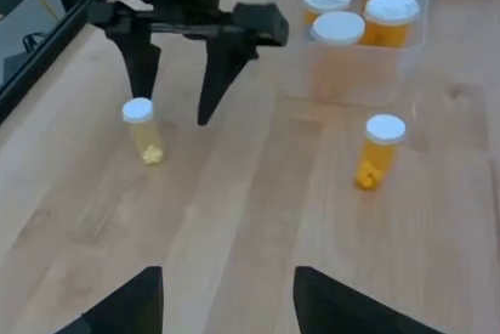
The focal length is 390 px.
The lateral and vertical move bringing the gripper in line with the pill bottle at (138,108) is 58 mm left and 29 mm up.
To reach the white cap at (339,26), the hand has to go right.
The white cap at (339,26) has a depth from the camera of 348 mm.
The forward distance from the fingertips along the gripper's axis to the pill bottle at (138,108) is 246 mm.
Looking through the wrist camera, the vertical separation between the gripper's forward line and the white cap at (339,26) is 98 mm up.
